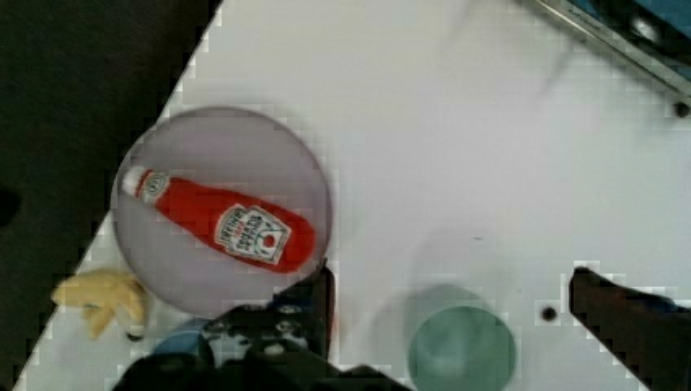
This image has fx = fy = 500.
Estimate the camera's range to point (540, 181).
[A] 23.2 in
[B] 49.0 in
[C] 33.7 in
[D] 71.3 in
[A] 23.2 in

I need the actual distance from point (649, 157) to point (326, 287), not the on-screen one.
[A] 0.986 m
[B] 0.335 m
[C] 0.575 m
[C] 0.575 m

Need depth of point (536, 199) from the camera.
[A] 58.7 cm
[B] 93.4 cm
[A] 58.7 cm

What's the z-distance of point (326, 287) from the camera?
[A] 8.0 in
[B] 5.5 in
[B] 5.5 in

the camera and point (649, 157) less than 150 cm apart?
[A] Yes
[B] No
[A] Yes

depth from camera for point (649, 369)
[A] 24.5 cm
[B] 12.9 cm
[B] 12.9 cm

